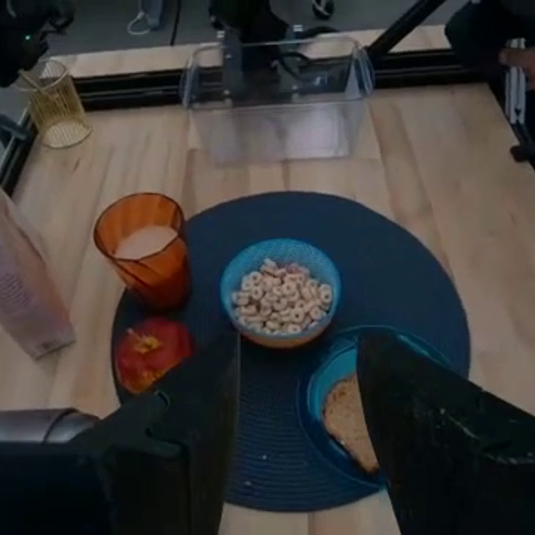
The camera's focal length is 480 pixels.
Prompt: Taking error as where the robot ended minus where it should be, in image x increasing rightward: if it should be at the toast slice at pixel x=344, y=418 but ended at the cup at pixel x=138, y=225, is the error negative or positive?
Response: negative

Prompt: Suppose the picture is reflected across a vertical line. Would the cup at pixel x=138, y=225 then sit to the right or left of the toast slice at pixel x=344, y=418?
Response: right

